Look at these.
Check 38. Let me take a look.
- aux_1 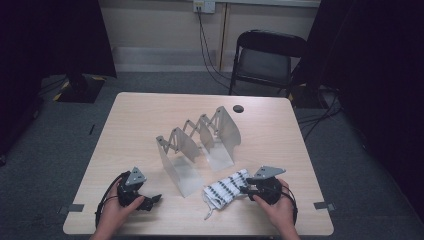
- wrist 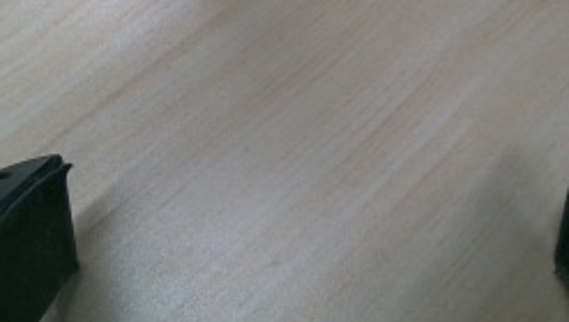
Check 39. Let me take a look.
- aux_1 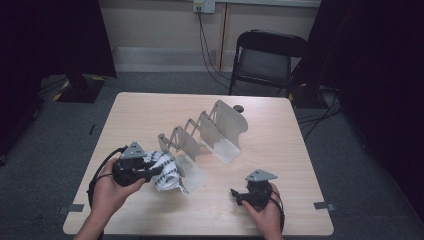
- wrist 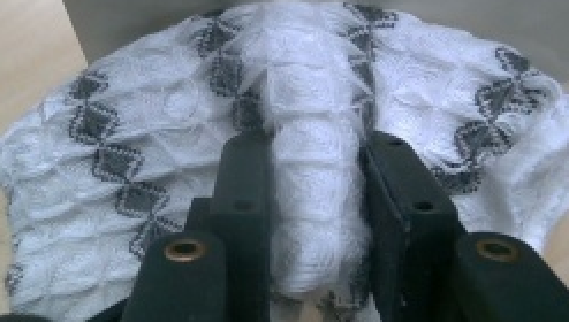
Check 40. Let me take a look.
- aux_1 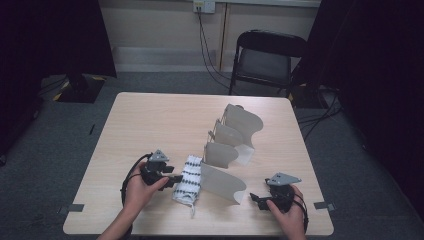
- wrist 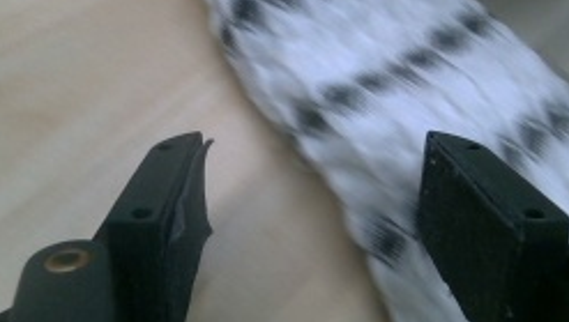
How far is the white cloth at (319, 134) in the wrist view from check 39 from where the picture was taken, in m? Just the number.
0.096

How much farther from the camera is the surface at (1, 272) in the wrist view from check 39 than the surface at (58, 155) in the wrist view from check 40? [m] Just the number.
0.086

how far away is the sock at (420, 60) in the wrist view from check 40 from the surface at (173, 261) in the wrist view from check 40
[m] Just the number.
0.099

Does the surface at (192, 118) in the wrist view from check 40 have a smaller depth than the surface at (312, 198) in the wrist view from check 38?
no

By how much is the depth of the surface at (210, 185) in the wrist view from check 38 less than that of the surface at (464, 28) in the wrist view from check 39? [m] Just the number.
0.033

